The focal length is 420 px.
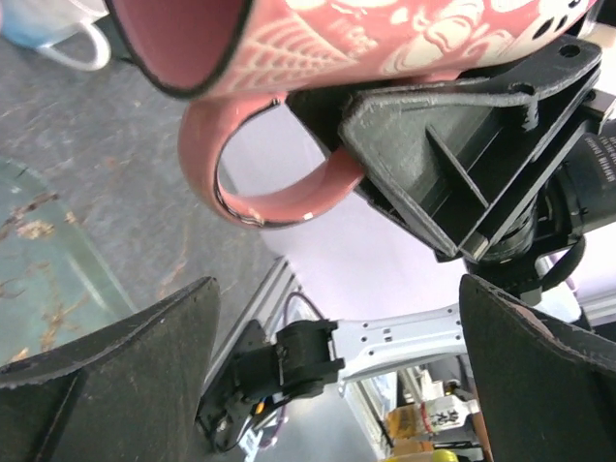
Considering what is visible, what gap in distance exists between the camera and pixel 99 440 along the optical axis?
0.078 metres

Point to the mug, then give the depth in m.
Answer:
(361, 37), 0.072 m

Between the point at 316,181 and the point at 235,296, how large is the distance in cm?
52.9

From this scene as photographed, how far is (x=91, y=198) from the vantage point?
455 millimetres

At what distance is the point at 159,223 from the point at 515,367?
19.83 inches

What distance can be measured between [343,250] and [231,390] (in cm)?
36.2

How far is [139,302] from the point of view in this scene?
18.30 inches

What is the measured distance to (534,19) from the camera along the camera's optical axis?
9.8 cm

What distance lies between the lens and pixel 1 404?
57mm

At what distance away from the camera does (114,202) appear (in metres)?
0.483

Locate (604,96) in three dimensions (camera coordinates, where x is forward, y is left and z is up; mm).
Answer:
(162, -123, 56)

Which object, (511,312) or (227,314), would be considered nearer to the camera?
(511,312)

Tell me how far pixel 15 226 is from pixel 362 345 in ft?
1.194

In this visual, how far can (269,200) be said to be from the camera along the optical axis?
12.4 centimetres

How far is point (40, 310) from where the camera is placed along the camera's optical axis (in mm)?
358

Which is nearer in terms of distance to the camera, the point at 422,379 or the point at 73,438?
the point at 73,438

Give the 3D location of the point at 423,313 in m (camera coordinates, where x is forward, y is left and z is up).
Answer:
(0.516, -0.146, -0.104)

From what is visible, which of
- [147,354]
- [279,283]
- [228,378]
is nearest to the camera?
[147,354]
